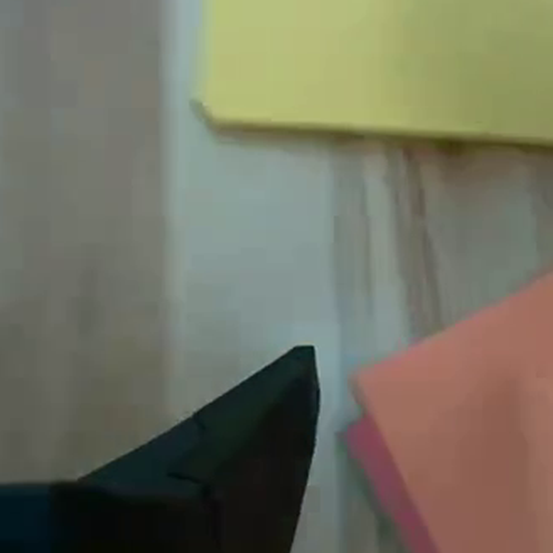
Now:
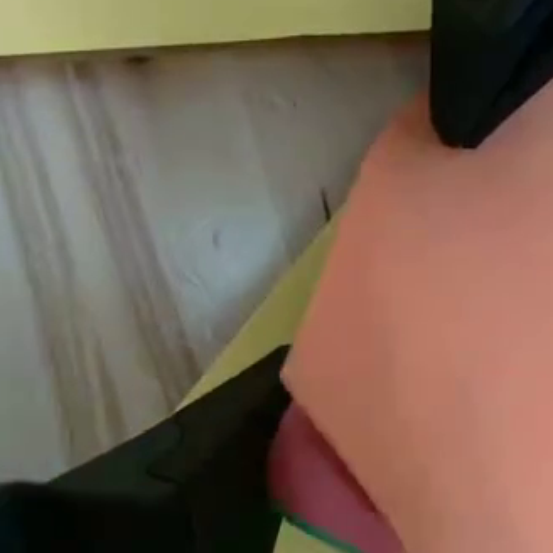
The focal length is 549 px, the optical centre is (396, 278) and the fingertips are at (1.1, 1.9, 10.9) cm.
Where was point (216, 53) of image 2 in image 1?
[514, 150]
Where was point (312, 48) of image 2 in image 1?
out of view
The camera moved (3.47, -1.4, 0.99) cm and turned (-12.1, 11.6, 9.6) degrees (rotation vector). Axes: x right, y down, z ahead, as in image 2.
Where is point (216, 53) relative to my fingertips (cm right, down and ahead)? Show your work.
Match in image 1: (514, 150)
Lens distortion: small
With the camera's turn undone = (514, 150) rotated by (12.1, -11.6, -9.6) degrees = (372, 13)
Parallax in x = 372 - 216 = 156 px
Pixels from centre = 372 - 396 = -24 px
Depth = (focal length × move right - pixels from centre × move ahead) / parallax = (549 × 3.47 - (-24) × 0.99) / 156 = (1905.03 - (-23.76)) / 156 = 1928.79 / 156 = 12.4 cm
Right of the camera = (x - centre x) × depth / focal length = (216 - 396) × 12.4 / 549 = -4.1 cm
Down from the camera = (y - centre y) × depth / focal length = (53 - 278) × 12.4 / 549 = -5.1 cm
Offset = (right, down, depth) - fingertips = (-4.1, -5.1, 12.4) - (1.1, 1.9, 10.9) = (-5.2, -7.0, 1.5) cm
Between the fingers? no
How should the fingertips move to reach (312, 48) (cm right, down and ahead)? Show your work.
Match in image 1: out of view, so can't triangulate
Depth ≈ 13.7 cm
Right of the camera = (x - centre x) × depth / focal length = (312 - 396) × 13.7 / 549 = -2.1 cm
Down from the camera = (y - centre y) × depth / focal length = (48 - 278) × 13.7 / 549 = -5.7 cm
Offset = (right, down, depth) - fingertips = (-2.1, -5.7, 13.7) - (1.1, 1.9, 10.9) = (-3.2, -7.6, 2.8) cm
Between the fingers? no
